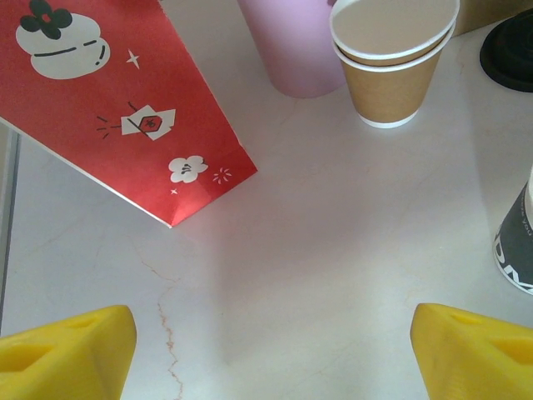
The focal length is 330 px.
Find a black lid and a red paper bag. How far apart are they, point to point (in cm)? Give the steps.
Black lid: at (505, 56), depth ≈ 29.1 cm
Red paper bag: at (102, 83), depth ≈ 19.1 cm
Difference across the image ≈ 31.6 cm
Depth difference = 29.1 − 19.1 = 10.0 cm
Straight-line distance = √(difference across the image² + depth difference²) = √(31.6² + 10.0²) = 33.1 cm
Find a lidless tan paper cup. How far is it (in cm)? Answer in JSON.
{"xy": [387, 95], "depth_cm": 26.4}
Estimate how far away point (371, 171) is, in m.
0.302
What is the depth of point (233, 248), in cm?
31.1
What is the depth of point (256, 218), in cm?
31.7
